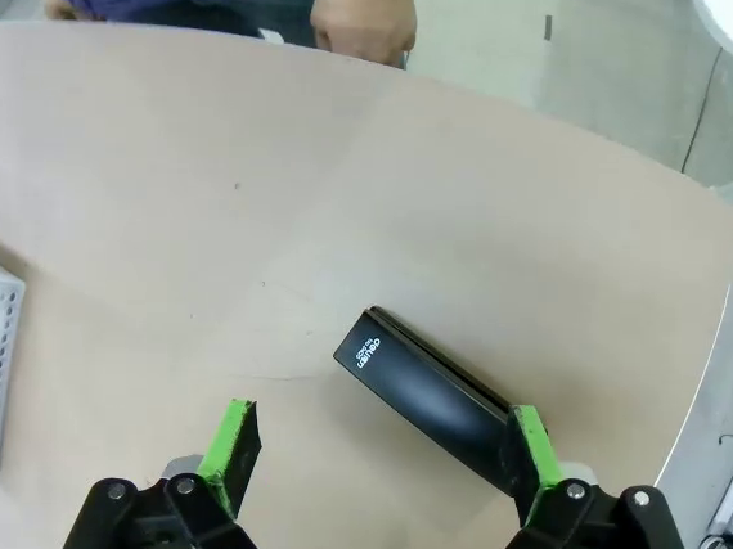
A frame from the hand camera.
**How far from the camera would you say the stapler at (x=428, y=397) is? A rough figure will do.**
21 cm

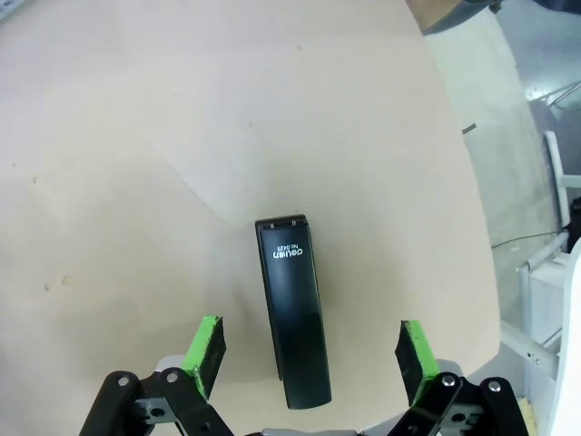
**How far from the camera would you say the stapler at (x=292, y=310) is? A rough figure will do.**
18 cm

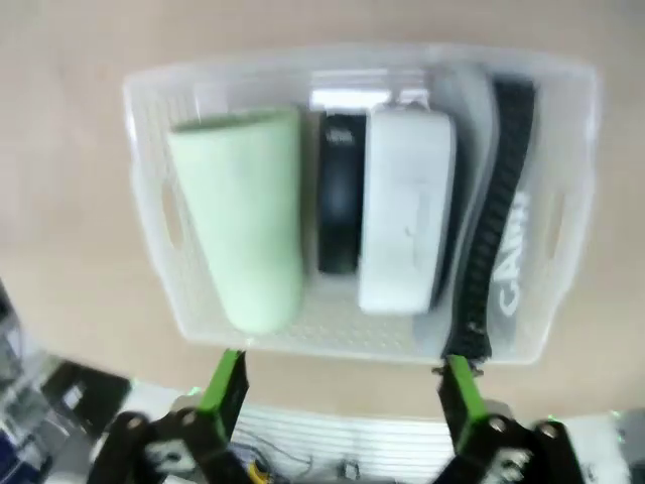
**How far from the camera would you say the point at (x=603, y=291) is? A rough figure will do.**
27 cm

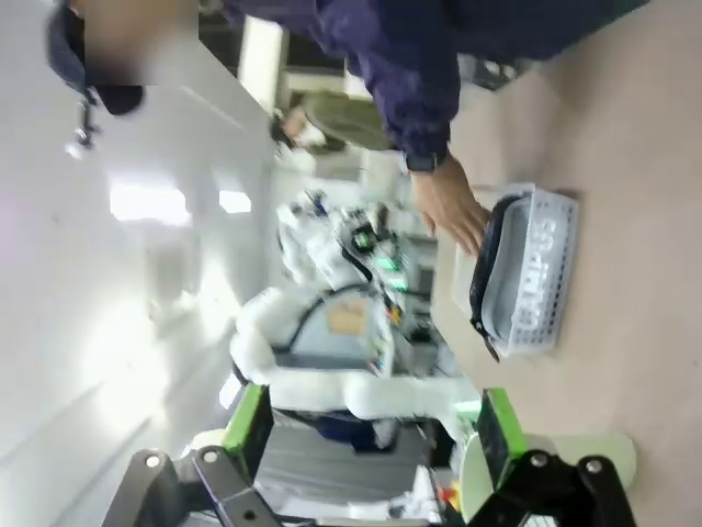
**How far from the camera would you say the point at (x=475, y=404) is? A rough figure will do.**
99 cm

